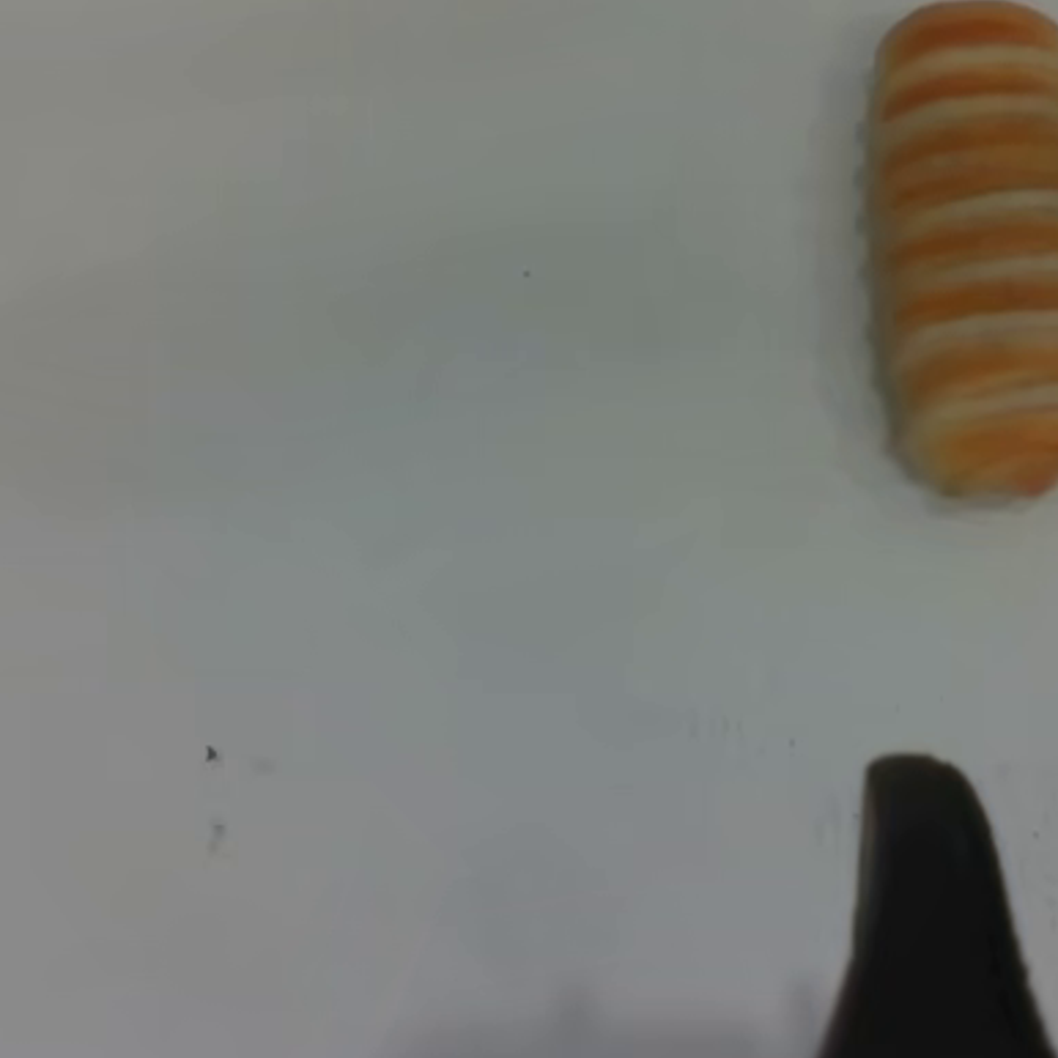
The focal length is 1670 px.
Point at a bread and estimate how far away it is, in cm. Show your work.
Location: (990, 226)
Edges: (961, 1), (1016, 494)
Size in pixels = √((1016 − 961)² + (494 − 1)²) = 496 px
True size ≈ 14.6 cm
Distance = focal length × true size / size in pixels = 1670 × 14.6 / 496 = 49.2 cm
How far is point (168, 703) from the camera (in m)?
0.46
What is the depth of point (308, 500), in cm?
47.6
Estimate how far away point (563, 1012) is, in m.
0.43
